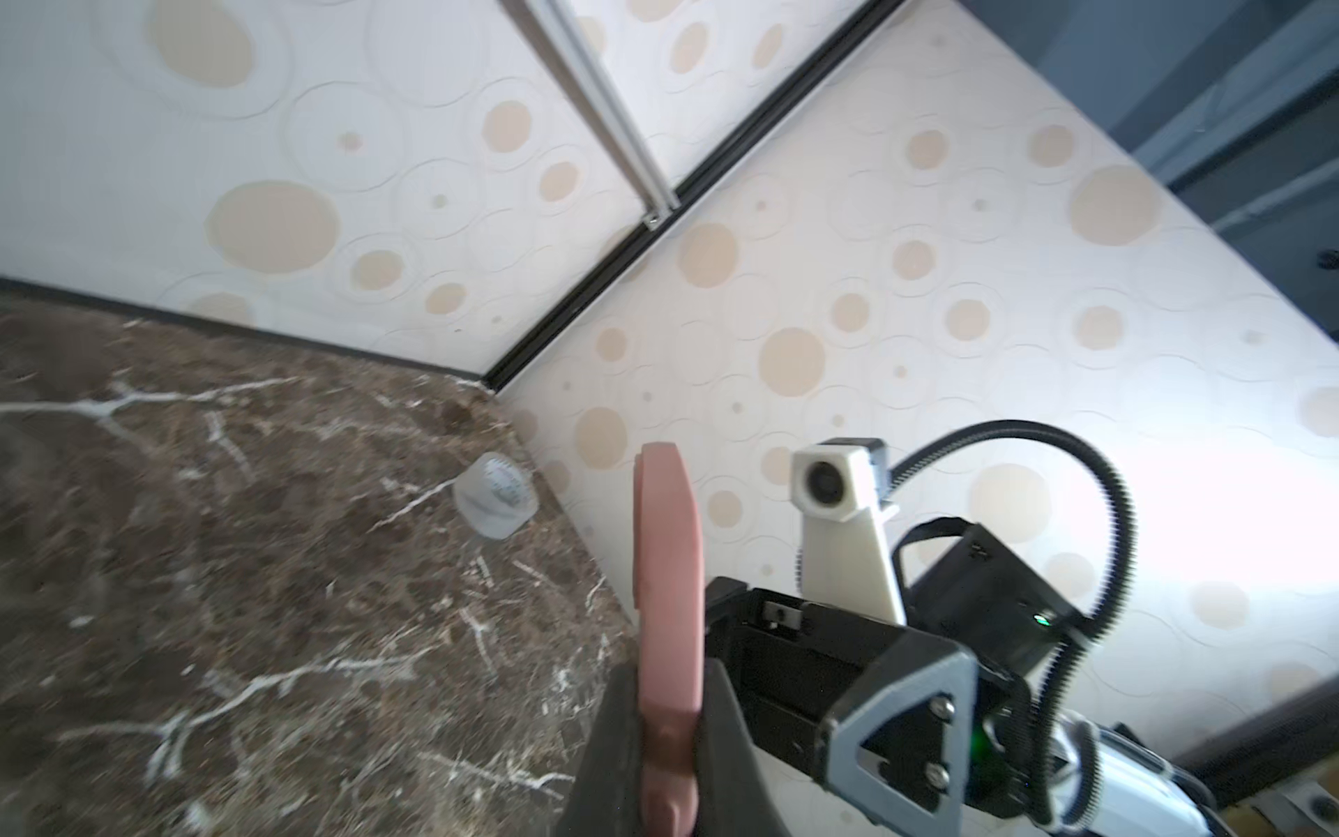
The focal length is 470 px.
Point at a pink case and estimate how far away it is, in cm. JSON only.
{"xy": [667, 530], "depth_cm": 7.9}
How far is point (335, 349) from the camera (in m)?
0.582
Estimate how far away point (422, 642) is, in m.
0.422
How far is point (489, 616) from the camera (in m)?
0.504
